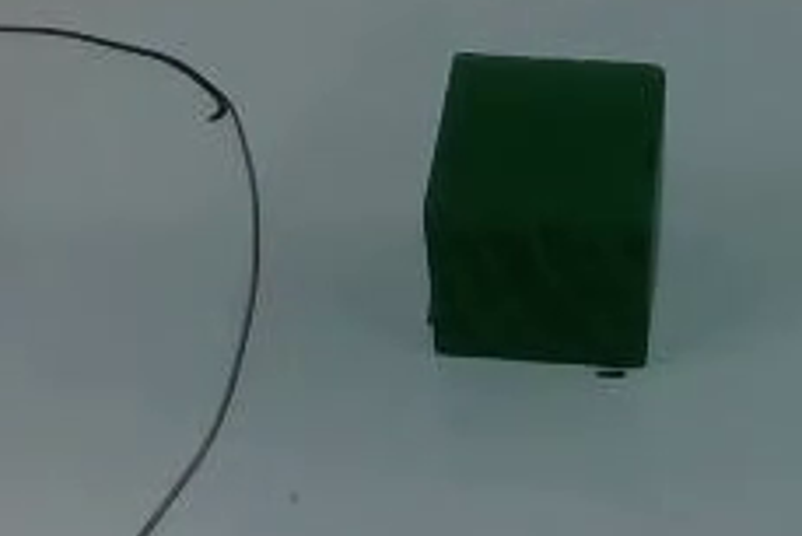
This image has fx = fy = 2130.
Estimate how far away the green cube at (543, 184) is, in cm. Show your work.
True span ≈ 6.8 cm
Edges: (534, 362), (550, 61)
Apparent span = √((550 − 534)² + (362 − 61)²) = 301 px
Distance from the camera = focal length × true span ÷ apparent span = 2130 × 6.8 ÷ 301 = 48.1 cm
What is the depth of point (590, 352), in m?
0.482
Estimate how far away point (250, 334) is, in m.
0.495
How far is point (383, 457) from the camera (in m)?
0.470
